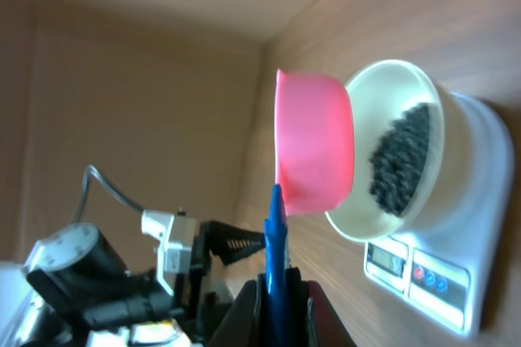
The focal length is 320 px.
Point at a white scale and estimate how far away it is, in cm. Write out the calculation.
Location: (431, 264)
Edge pixels: (411, 306), (509, 136)
Size in pixels = √((509 - 411)² + (306 - 136)²) = 196 px
Actual size ≈ 18.8 cm
Depth = focal length × actual size / size in pixels = 320 × 18.8 / 196 = 30.7 cm
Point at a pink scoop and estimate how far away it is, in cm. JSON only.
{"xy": [313, 110], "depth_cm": 13.7}
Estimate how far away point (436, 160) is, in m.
0.226
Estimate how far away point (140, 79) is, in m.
0.932
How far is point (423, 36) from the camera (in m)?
0.389
